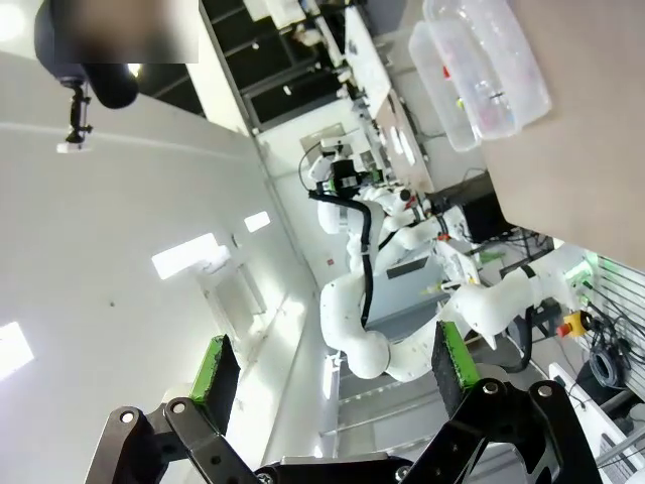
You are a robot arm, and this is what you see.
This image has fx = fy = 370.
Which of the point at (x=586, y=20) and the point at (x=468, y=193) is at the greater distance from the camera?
The point at (x=468, y=193) is the more distant one.
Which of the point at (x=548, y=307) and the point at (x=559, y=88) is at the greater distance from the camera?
The point at (x=548, y=307) is the more distant one.
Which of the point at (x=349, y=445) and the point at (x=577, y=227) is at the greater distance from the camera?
The point at (x=349, y=445) is the more distant one.
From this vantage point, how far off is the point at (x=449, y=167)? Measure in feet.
The point at (x=449, y=167) sits about 10.6 feet away.
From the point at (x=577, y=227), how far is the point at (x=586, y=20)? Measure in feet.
I'd say 1.4 feet.
